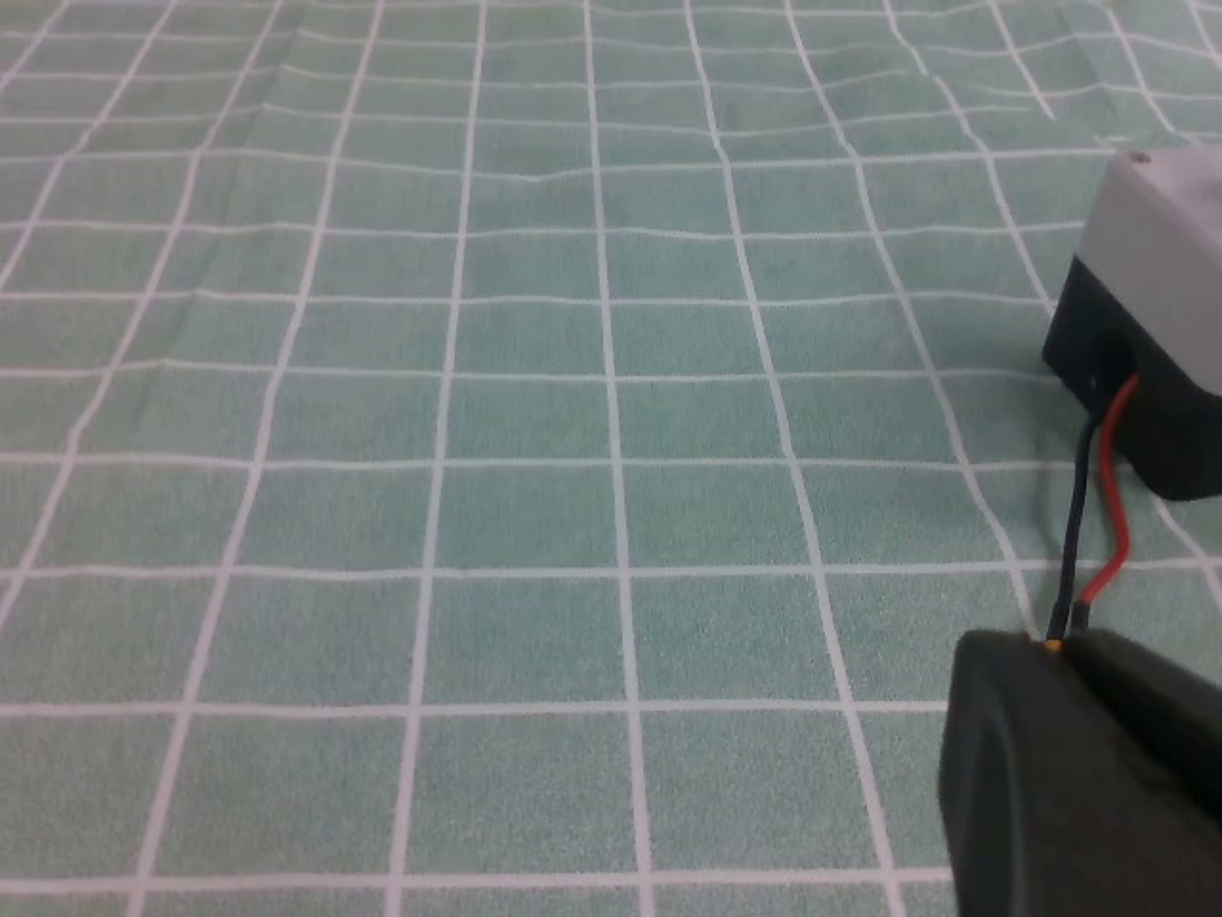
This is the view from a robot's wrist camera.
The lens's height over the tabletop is 21.1 centimetres.
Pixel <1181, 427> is 1.9 centimetres above the tabletop.
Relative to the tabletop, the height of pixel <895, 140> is 0.0 centimetres.
